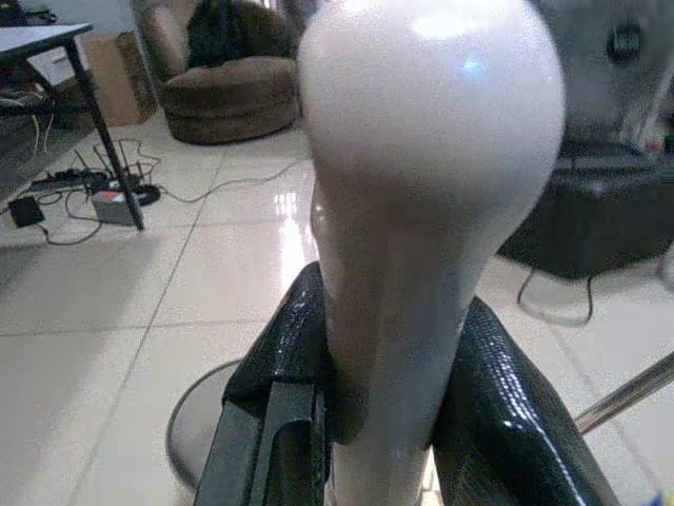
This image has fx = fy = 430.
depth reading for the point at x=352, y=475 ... 83 millimeters
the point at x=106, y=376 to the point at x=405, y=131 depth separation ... 929 millimeters
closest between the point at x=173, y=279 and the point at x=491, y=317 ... the point at x=491, y=317
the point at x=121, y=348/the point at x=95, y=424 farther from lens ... the point at x=121, y=348
